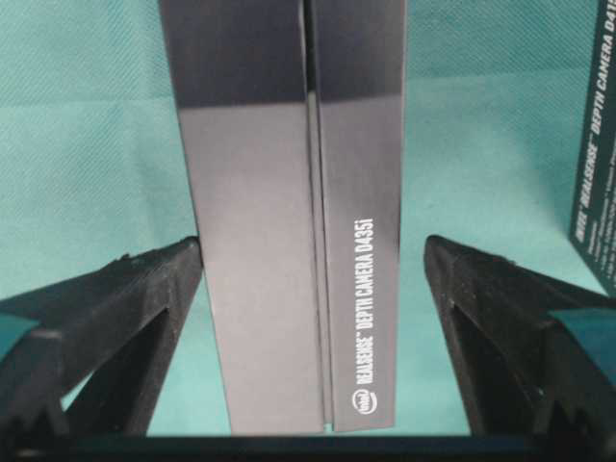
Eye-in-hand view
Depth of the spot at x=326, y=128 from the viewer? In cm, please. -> 14.1
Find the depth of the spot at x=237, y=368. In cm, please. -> 18.1
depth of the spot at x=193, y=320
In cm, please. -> 28.3
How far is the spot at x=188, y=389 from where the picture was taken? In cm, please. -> 30.5
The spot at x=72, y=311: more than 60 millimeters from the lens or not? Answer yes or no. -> Yes
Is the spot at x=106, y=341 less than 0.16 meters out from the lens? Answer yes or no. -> Yes
